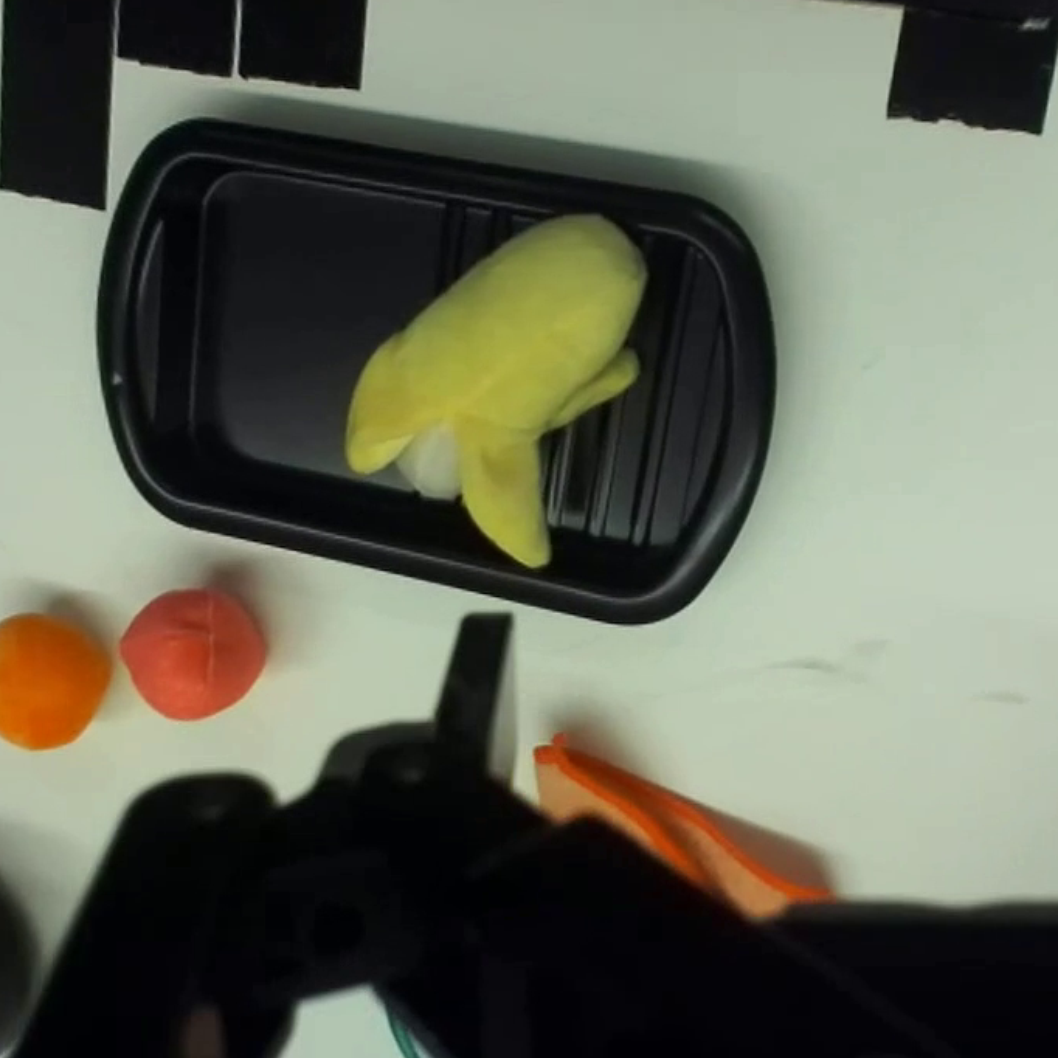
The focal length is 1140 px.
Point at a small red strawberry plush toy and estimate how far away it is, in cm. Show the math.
Pixel: (193, 653)
Endpoints: (132, 683), (258, 620)
Size in pixels = sqrt((258 - 132)^2 + (683 - 620)^2) = 141 px
True size ≈ 5.3 cm
Depth = focal length * true size / size in pixels = 1140 * 5.3 / 141 = 42.9 cm
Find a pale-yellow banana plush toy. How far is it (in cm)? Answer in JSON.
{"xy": [518, 338], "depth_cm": 35.9}
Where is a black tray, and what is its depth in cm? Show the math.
Pixel: (309, 306)
Endpoints: (97, 320), (771, 428)
Size in pixels = sqrt((771 - 97)^2 + (428 - 320)^2) = 683 px
True size ≈ 25.6 cm
Depth = focal length * true size / size in pixels = 1140 * 25.6 / 683 = 42.7 cm
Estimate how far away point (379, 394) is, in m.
0.39
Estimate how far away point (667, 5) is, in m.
0.39
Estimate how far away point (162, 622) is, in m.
0.44
